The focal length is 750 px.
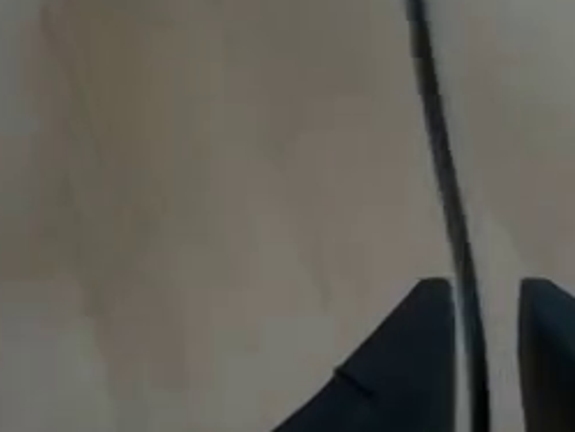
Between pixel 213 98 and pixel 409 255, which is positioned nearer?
pixel 409 255

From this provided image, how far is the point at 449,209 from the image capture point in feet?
0.537

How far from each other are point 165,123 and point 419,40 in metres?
0.068

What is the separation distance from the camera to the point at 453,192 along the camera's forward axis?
166mm

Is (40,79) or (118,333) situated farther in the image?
(40,79)

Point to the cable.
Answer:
(428, 109)

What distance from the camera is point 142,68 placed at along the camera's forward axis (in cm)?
19.6

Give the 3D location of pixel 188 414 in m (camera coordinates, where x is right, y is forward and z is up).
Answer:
(-0.017, 0.144, -0.036)

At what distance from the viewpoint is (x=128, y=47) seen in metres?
0.200

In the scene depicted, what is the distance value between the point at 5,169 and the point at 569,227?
0.415 ft

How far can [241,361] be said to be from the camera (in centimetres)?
14.9

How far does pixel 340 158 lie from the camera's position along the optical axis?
17.4 centimetres

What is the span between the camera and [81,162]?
0.180 metres

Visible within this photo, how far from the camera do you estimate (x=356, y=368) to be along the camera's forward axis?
2.99 inches

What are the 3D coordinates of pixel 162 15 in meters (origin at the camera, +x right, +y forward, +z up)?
(-0.032, 0.207, 0.054)

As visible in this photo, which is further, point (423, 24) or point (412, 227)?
point (423, 24)

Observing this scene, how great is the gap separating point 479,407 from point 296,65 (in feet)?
0.319

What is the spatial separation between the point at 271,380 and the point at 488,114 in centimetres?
8.2
